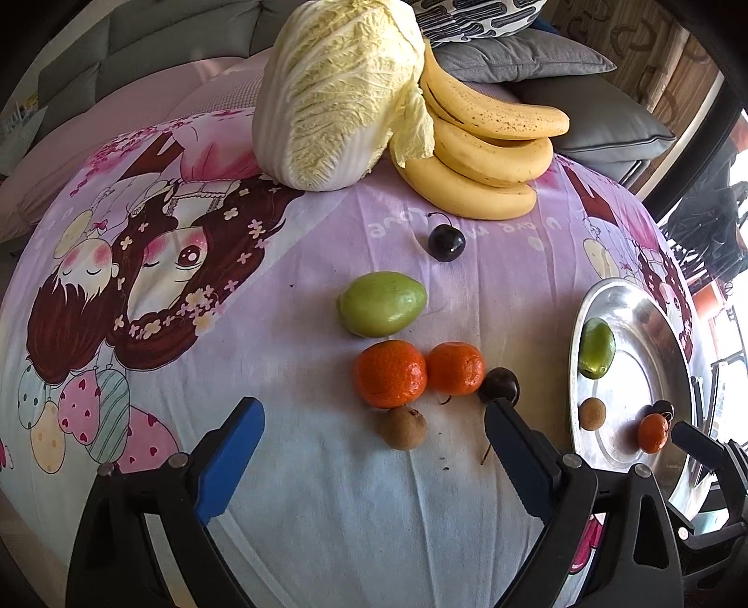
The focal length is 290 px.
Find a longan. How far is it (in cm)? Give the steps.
Location: (403, 427)
Edges: (387, 444), (419, 412)
Apparent size = √((419 − 387)² + (444 − 412)²) = 45 px
Actual size ≈ 2.4 cm
Distance = focal length × actual size ÷ apparent size = 290 × 2.4 ÷ 45 = 15.5 cm
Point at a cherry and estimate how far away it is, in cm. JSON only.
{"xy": [499, 385], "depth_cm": 16.3}
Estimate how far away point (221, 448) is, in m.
0.074
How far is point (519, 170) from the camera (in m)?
0.204
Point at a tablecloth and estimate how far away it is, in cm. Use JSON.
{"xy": [327, 514], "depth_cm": 13.4}
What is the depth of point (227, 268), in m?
0.190
